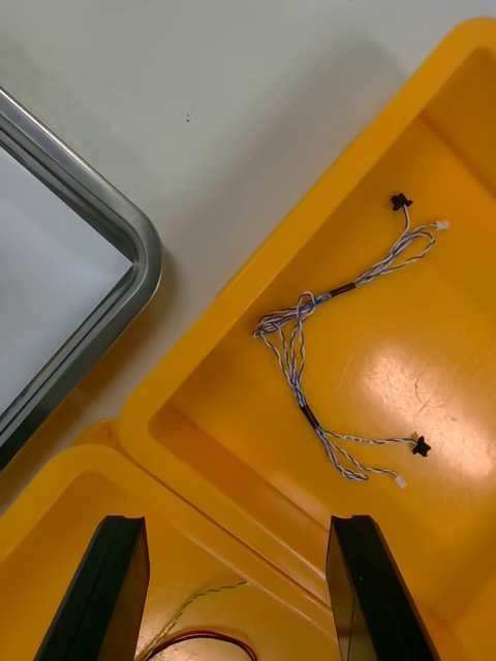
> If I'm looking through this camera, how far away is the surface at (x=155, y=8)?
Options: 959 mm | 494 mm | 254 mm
254 mm
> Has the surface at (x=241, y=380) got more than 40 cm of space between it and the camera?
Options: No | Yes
No
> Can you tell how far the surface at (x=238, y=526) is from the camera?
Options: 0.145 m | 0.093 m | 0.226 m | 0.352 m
0.226 m
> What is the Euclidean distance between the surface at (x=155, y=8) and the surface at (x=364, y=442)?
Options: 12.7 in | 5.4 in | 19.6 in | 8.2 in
12.7 in
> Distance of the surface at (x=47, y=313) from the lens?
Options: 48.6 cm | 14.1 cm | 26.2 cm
26.2 cm
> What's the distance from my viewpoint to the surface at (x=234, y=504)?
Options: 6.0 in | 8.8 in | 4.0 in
8.8 in
